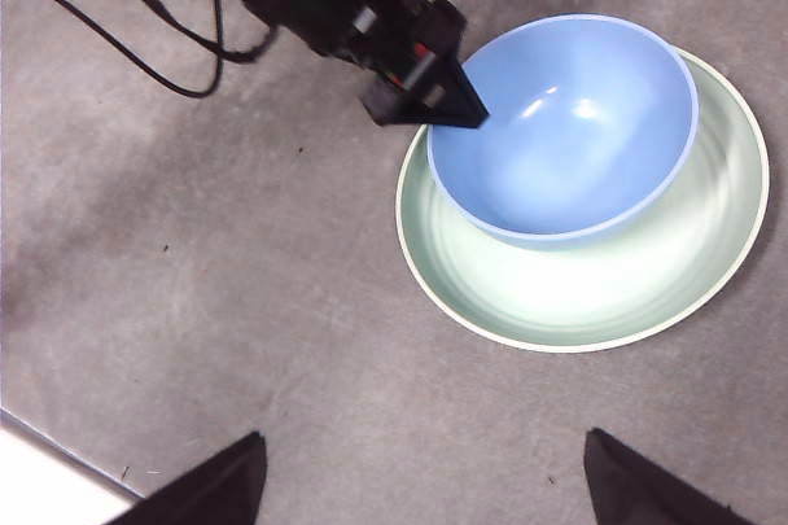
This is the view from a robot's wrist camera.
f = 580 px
The vertical component of the bowl at x=564, y=123's offset from the gripper axis, in the wrist image, is 0.048 m up.
Relative to the end effector, the bowl at x=564, y=123 falls on the right.
The forward distance from the fingertips along the gripper's pointing direction to the bowl at x=564, y=123 is 0.279 m.
